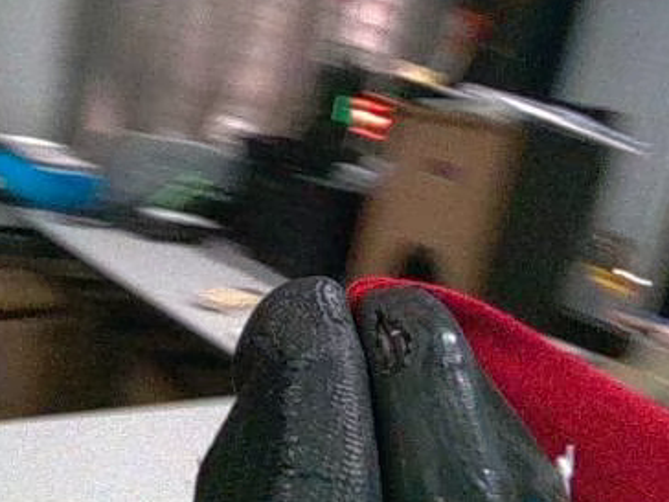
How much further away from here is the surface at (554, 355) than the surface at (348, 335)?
It's 3 centimeters deeper.
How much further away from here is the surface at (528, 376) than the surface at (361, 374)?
It's 4 centimeters deeper.
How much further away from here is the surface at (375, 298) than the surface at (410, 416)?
It's 2 centimeters deeper.
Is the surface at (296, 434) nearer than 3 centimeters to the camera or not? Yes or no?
no
